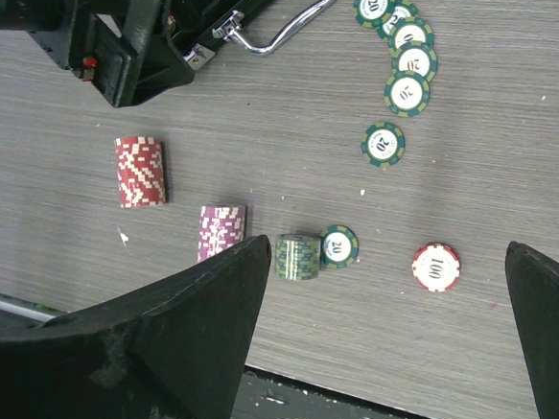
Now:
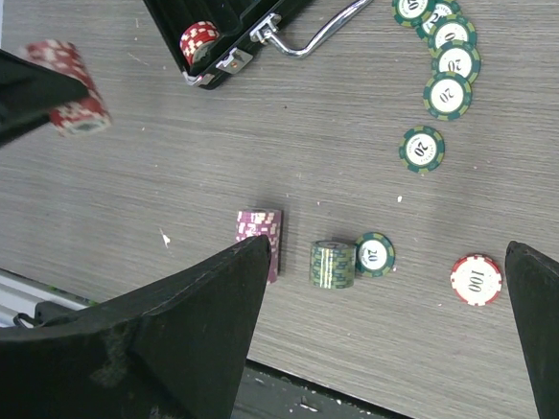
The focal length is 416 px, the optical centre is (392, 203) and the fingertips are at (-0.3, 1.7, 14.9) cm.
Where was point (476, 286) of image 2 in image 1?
[436, 274]
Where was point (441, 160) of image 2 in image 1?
[401, 155]
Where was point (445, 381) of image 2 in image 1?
[408, 365]
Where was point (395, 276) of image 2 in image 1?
[359, 267]
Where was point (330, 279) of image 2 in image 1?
[295, 270]
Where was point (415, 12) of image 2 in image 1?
[376, 14]
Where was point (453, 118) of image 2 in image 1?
[412, 114]
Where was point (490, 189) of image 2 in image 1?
[448, 181]
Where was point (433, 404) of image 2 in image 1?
[397, 388]
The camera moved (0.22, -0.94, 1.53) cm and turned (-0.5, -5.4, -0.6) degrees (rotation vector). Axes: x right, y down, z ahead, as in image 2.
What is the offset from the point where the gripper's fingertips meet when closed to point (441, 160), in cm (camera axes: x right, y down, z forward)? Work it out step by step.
In image 1: (401, 155)
Lens distortion: small
With the camera's turn undone = (401, 155) rotated by (0.5, 5.4, 0.6) degrees = (441, 151)
Parallax in y = 151 - 160 = -9 px, too small to triangulate
Depth ≈ 35.0 cm
Right of the camera = (x - centre x) · depth / focal length = (441 - 392) · 35.0 / 416 = 4.1 cm
Down from the camera = (y - centre y) · depth / focal length = (160 - 203) · 35.0 / 416 = -3.6 cm
Offset = (right, down, depth) - fingertips = (4.1, -3.6, 35.0) - (-0.3, 1.7, 14.9) = (4.4, -5.3, 20.1) cm
Between the fingers? no
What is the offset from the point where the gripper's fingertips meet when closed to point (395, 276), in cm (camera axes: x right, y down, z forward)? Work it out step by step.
In image 1: (359, 267)
Lens distortion: small
With the camera's turn undone = (359, 267) rotated by (0.5, 5.4, 0.6) degrees = (398, 263)
Parallax in y = 263 - 276 = -13 px
Pixels from centre = 263 - 203 = 60 px
Depth = (focal length · move down - pixels from centre · move ahead) / parallax = (416 · (-0.94) - 60 · 1.53) / (-13) = (-391.04 - 91.8) / (-13) = -482.84 / (-13) = 37.1 cm
Right of the camera = (x - centre x) · depth / focal length = (395 - 392) · 37.1 / 416 = 0.3 cm
Down from the camera = (y - centre y) · depth / focal length = (276 - 203) · 37.1 / 416 = 6.5 cm
Offset = (right, down, depth) - fingertips = (0.3, 6.5, 37.1) - (-0.3, 1.7, 14.9) = (0.6, 4.8, 22.2) cm
Between the fingers? no
